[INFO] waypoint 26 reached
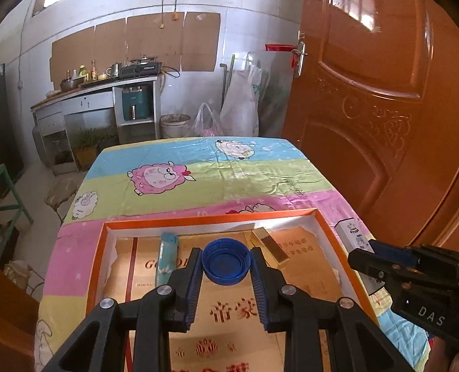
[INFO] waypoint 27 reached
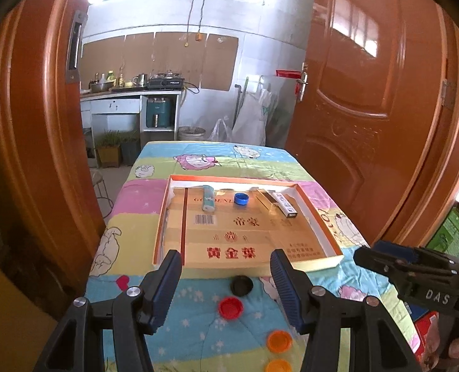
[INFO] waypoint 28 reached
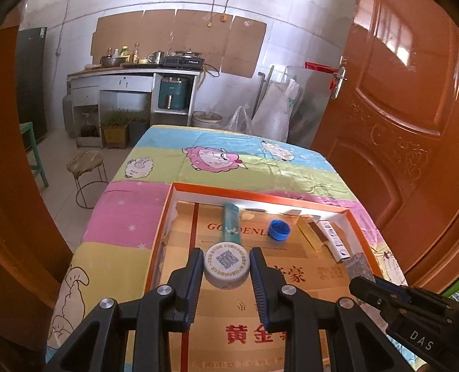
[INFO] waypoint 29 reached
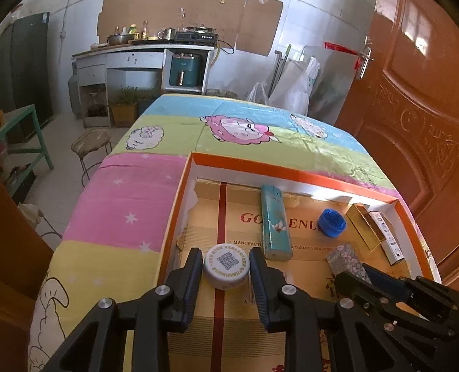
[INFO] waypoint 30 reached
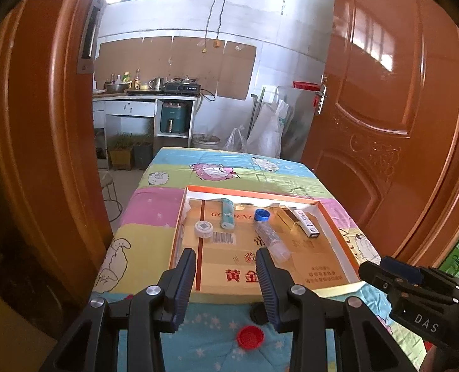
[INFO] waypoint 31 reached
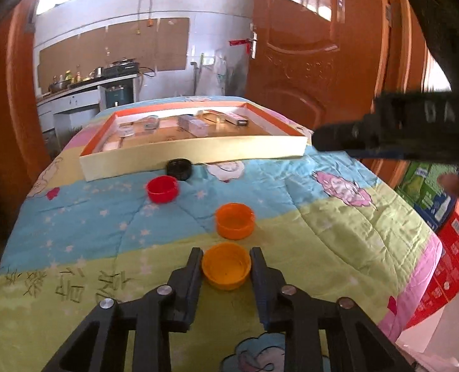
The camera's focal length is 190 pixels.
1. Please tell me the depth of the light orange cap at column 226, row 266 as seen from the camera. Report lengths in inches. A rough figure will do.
About 4 in from the camera.
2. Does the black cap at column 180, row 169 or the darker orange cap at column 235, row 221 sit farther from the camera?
The more distant is the black cap.
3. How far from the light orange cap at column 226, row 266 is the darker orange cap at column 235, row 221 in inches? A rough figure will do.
Around 2 in.
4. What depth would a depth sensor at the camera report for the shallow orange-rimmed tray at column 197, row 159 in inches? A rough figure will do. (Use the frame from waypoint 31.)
9 in from the camera.
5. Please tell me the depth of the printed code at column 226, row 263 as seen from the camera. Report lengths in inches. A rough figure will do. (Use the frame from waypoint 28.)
4 in.
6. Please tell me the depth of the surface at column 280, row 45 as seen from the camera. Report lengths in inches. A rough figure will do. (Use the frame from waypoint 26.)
Close to 48 in.
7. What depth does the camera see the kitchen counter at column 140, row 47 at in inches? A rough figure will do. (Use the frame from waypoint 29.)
Looks like 40 in.
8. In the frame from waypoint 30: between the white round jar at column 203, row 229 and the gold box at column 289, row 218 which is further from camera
The gold box, by depth.
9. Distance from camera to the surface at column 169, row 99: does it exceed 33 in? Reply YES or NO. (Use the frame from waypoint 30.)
YES
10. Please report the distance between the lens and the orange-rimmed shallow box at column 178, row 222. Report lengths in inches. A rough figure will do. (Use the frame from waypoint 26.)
The depth is 9 in.
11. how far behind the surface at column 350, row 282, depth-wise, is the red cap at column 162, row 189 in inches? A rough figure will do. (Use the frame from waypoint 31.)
Roughly 3 in.
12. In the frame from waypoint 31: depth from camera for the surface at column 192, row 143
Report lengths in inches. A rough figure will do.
It's roughly 8 in from the lens.
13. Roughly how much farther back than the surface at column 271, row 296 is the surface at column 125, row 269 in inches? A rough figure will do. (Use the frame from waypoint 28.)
4 in behind.
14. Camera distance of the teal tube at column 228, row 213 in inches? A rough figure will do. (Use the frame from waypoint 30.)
13 in or so.
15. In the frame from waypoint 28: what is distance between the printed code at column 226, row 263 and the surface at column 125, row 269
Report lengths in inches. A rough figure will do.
About 5 in, straight-line.
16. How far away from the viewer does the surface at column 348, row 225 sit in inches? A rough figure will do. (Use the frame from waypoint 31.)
6 in or so.
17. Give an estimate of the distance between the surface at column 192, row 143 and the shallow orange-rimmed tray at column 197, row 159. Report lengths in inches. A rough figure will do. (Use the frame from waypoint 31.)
roughly 1 in
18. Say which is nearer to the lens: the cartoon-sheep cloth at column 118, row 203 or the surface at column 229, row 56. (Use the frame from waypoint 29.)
That would be the cartoon-sheep cloth at column 118, row 203.
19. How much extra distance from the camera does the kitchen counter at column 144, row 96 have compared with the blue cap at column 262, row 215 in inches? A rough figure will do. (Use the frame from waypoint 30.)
Around 39 in deeper.
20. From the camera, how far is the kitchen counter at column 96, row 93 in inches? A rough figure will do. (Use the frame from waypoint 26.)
About 43 in.
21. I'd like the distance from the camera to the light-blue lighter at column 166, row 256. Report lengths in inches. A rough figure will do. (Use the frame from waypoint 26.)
Close to 8 in.
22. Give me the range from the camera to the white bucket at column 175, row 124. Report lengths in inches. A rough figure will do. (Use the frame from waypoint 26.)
Close to 61 in.
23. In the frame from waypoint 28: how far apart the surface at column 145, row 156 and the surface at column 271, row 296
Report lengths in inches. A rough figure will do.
Around 14 in, point to point.
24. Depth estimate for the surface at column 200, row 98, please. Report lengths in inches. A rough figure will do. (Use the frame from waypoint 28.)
The surface at column 200, row 98 sits about 70 in away.
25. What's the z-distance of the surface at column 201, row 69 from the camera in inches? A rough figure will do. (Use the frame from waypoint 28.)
Estimated at 51 in.
